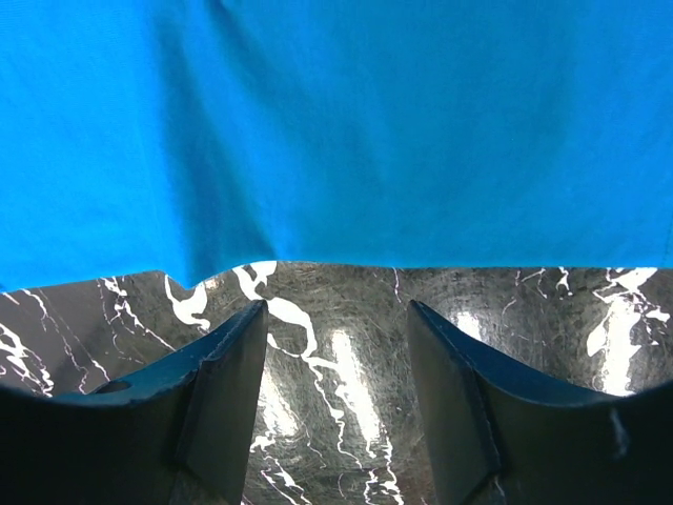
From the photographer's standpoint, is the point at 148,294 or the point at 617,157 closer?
the point at 617,157

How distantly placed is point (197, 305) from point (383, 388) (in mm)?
96

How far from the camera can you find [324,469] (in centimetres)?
24.6

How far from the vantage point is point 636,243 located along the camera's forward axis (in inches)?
5.36

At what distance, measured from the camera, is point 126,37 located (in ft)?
0.413

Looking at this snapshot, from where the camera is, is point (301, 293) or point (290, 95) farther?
point (301, 293)

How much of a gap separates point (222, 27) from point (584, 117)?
0.109 m

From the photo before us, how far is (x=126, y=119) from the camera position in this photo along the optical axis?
142 mm

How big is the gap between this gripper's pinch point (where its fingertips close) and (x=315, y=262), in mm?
25

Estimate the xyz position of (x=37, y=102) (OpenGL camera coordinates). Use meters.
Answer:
(-0.106, 0.054, -0.143)

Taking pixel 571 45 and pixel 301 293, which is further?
pixel 301 293

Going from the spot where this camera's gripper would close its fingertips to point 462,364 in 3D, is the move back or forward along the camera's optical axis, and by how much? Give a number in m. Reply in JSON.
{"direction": "back", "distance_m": 0.061}

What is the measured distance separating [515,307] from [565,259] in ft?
0.093

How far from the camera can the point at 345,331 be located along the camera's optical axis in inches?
7.19

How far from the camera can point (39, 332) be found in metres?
0.218

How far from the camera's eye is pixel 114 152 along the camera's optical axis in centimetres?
14.9

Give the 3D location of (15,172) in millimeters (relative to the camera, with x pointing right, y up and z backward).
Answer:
(-128, 33, -160)

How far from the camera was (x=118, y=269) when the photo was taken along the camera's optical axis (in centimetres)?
17.8

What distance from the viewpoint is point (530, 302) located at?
159mm

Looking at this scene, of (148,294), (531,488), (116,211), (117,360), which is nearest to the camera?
(531,488)

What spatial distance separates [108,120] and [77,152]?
21mm

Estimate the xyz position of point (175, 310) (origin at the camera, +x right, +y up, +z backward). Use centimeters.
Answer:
(-7.8, -2.5, -19.2)

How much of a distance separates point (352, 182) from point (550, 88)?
6.5 cm

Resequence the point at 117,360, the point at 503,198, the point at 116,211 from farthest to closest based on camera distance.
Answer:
the point at 117,360
the point at 116,211
the point at 503,198

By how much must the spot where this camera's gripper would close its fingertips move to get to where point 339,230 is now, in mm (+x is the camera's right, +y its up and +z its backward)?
(1, 29, -1)

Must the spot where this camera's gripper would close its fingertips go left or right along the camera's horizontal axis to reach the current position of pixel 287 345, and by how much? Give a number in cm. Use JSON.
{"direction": "left", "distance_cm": 2.3}

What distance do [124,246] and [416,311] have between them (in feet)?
0.404
